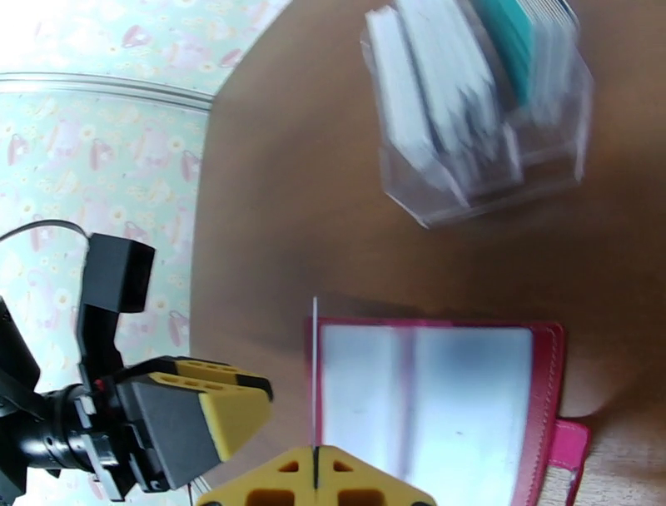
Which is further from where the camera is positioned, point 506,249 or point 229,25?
point 229,25

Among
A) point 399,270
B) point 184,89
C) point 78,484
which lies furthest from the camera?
point 184,89

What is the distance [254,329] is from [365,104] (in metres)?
0.238

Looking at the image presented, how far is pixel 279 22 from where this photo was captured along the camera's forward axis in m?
0.377

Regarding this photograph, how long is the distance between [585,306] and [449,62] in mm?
107

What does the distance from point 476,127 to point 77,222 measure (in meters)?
0.640

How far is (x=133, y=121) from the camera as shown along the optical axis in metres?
0.561

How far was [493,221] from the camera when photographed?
153 millimetres

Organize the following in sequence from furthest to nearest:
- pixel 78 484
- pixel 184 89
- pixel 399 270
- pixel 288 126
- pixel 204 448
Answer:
pixel 184 89
pixel 78 484
pixel 288 126
pixel 399 270
pixel 204 448

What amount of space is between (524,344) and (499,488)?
2.80 inches

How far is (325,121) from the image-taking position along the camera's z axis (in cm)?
27.0

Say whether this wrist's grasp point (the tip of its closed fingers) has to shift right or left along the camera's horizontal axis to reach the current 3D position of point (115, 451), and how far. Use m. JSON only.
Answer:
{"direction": "left", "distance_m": 0.106}

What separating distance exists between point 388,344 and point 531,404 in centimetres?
8.8

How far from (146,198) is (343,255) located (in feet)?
1.649

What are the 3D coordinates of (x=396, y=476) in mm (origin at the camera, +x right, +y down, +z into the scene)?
(39, 115, 174)

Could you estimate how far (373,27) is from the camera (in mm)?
139

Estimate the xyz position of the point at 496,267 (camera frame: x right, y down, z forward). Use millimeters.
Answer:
(79, -4, 151)

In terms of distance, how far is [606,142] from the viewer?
10.2 centimetres

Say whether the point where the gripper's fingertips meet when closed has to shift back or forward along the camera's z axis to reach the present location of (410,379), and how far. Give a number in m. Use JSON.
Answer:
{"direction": "forward", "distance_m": 0.086}

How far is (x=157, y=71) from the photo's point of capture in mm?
522

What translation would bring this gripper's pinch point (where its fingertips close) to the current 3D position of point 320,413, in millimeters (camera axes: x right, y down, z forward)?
(-7, 46, 141)

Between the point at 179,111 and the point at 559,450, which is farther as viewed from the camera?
the point at 179,111

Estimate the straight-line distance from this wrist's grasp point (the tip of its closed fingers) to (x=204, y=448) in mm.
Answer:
89

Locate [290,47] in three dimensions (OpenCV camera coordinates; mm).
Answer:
(-43, -263, 339)

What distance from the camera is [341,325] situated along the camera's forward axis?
0.226 metres

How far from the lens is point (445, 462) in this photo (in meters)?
0.152

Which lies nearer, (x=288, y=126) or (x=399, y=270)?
(x=399, y=270)
